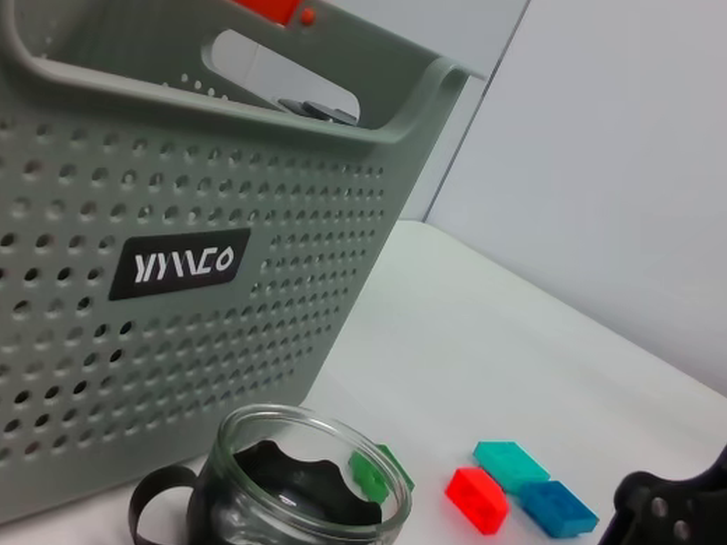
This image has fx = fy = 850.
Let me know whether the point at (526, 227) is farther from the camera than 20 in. Yep
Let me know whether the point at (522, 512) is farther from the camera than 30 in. Nope
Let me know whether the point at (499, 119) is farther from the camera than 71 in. Nope
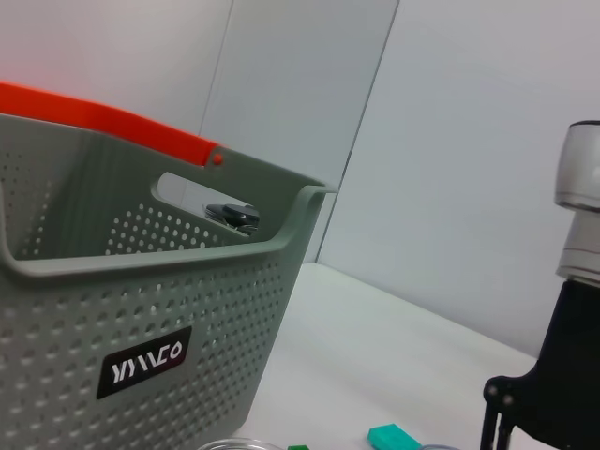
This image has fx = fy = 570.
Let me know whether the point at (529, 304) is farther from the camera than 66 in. Nope
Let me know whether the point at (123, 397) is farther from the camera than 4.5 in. Yep
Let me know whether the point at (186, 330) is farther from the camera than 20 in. Nope
